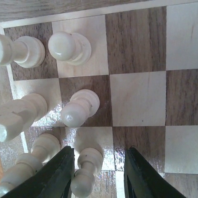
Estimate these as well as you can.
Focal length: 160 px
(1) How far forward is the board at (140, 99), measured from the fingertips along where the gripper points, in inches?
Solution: approx. 0.4 in
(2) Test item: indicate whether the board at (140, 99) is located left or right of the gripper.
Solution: right
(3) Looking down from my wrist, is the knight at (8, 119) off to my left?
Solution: yes
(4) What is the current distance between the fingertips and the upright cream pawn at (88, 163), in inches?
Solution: approx. 0.3 in
